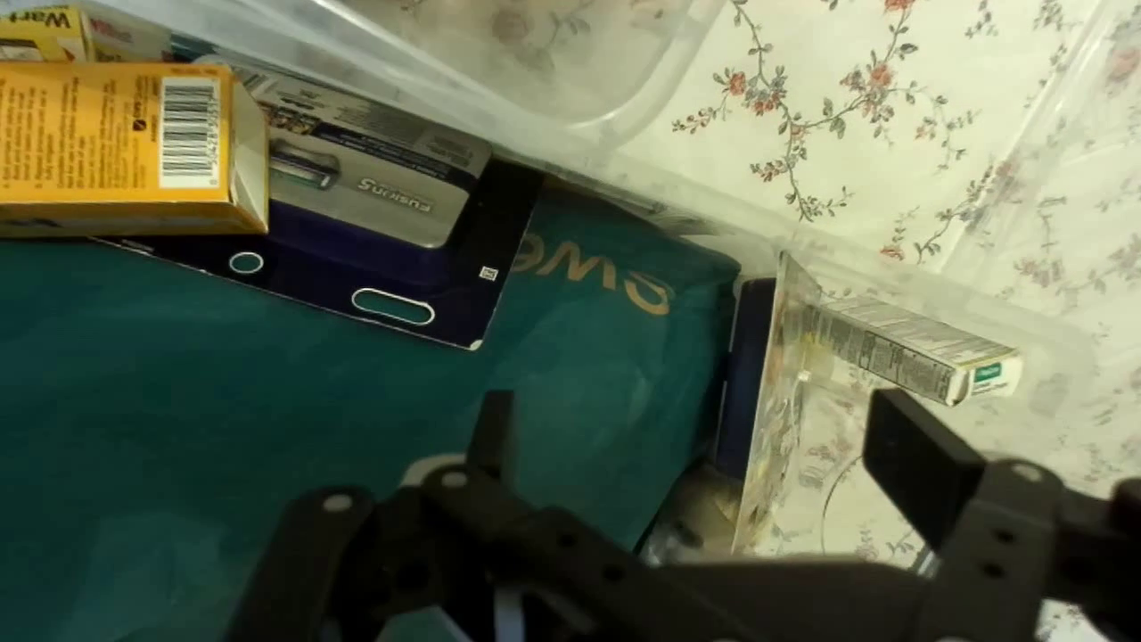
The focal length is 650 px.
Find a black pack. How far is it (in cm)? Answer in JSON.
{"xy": [428, 275], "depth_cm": 26.9}
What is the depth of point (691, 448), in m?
0.30
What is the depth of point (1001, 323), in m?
0.60
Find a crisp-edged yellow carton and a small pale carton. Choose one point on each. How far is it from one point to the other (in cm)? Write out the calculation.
Crisp-edged yellow carton: at (116, 152), depth ~ 21.2 cm
Small pale carton: at (917, 348), depth ~ 32.7 cm
Offset in the image plane ~ 32.6 cm
Depth offset = 32.7 - 21.2 = 11.5 cm
Total distance = sqrt(offset in the image plane**2 + depth offset**2) = sqrt(32.6**2 + 11.5**2) = 34.6 cm
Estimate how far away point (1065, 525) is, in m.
0.11
